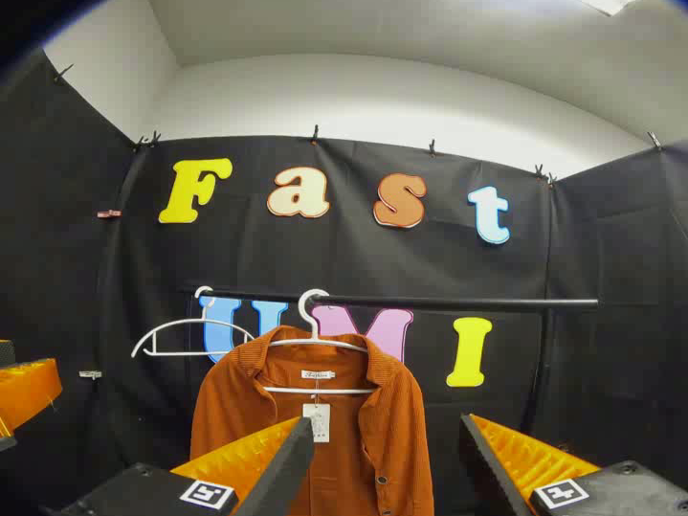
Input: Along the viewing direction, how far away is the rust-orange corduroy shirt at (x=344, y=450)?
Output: The camera is 0.470 m from the rust-orange corduroy shirt at (x=344, y=450).
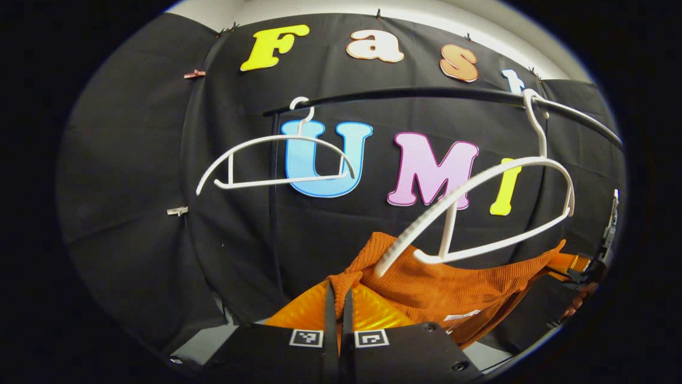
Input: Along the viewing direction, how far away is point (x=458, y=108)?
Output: The camera is 0.603 m from point (x=458, y=108).
